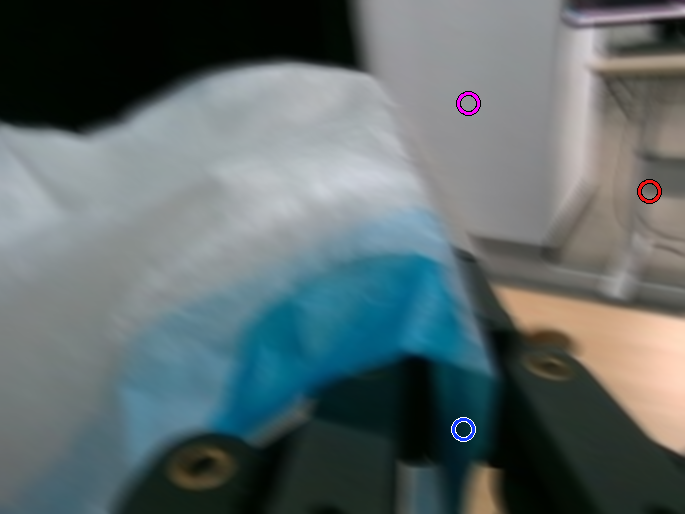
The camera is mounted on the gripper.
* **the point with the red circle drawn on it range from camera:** 5.3 ft
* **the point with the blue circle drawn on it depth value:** 0.2 ft
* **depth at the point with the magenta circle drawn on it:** 5.7 ft
